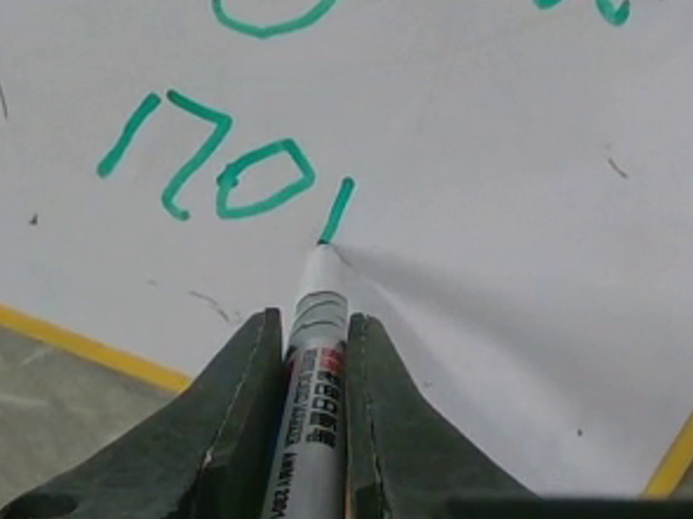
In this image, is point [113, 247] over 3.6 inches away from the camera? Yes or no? yes
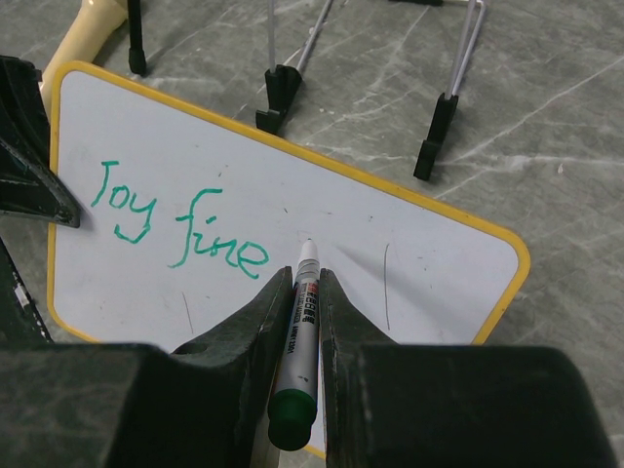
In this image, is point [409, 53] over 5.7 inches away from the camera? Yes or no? yes
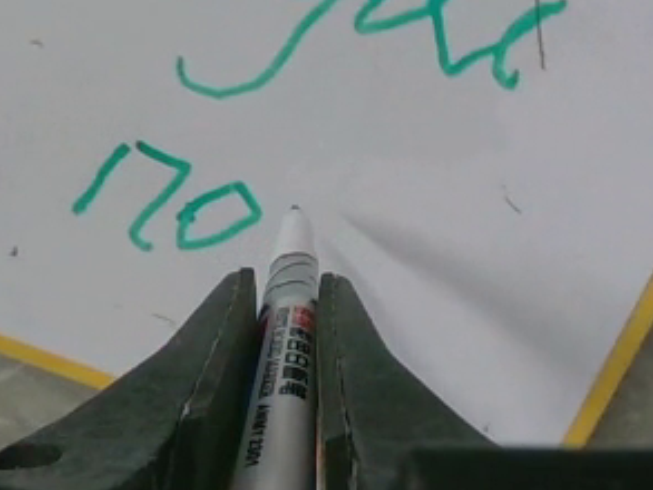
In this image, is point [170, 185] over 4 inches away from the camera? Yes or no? yes
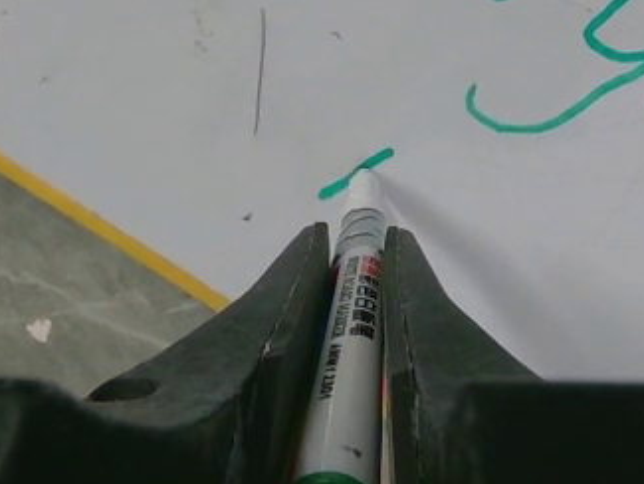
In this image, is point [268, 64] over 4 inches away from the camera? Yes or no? yes
